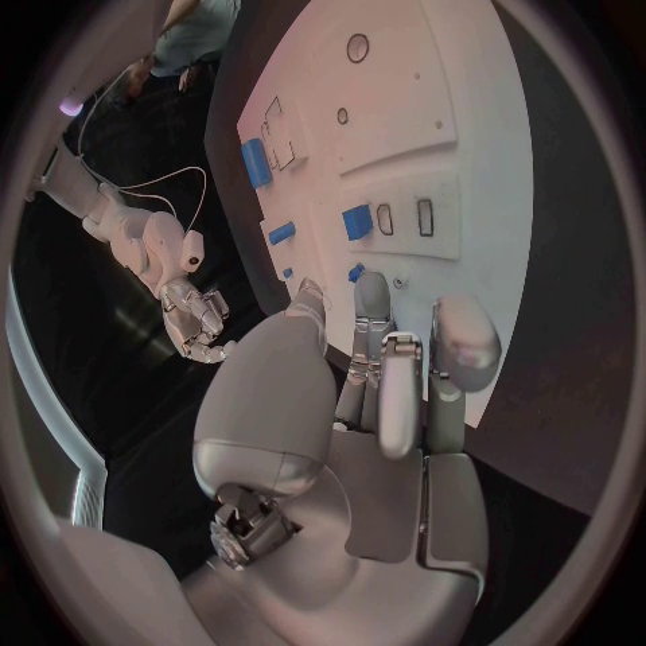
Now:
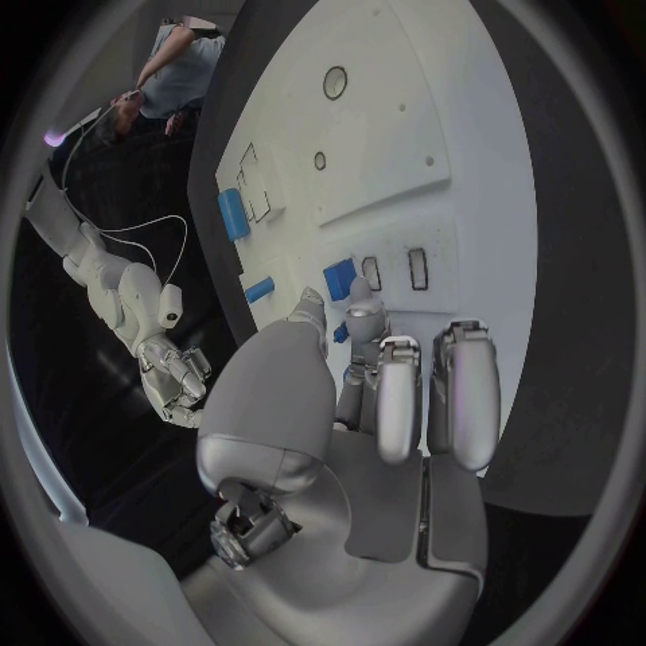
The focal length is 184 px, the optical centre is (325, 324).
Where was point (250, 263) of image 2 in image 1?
[272, 209]
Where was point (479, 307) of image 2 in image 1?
[478, 257]
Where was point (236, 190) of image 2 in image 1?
[259, 140]
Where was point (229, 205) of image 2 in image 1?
[252, 154]
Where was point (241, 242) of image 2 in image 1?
[263, 190]
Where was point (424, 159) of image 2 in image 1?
[434, 122]
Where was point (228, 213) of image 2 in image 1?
[251, 161]
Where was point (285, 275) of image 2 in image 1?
[307, 219]
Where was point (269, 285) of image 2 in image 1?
[291, 229]
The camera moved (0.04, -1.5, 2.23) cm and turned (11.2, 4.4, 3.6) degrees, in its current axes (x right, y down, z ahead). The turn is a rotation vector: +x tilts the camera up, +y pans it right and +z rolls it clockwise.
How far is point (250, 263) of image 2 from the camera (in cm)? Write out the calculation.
In image 1: (272, 209)
Lens distortion: too large to triangulate
Depth by eye ≈ 29.4 cm
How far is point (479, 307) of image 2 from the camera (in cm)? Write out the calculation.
In image 1: (478, 257)
Lens distortion: too large to triangulate
Depth by eye ≈ 9.5 cm
